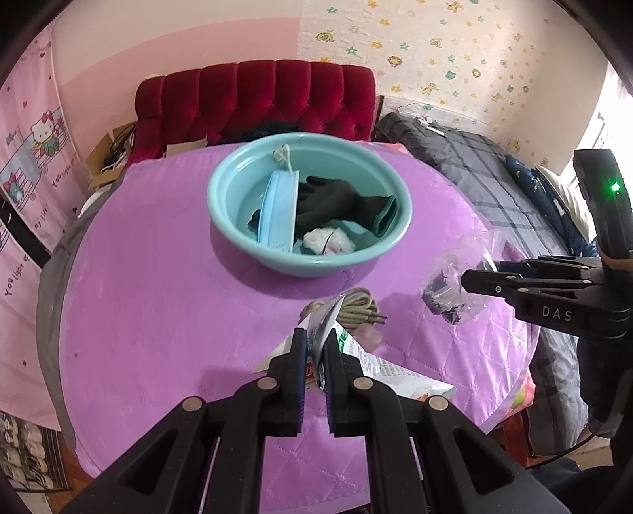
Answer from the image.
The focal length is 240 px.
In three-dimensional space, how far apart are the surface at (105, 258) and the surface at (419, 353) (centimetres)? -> Best guess: 50.3 centimetres.
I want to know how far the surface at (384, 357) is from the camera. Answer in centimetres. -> It's about 28.1 centimetres away.
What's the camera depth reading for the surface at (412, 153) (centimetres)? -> The surface at (412, 153) sits about 108.6 centimetres away.
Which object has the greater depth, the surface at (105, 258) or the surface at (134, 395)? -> The surface at (105, 258) is more distant.
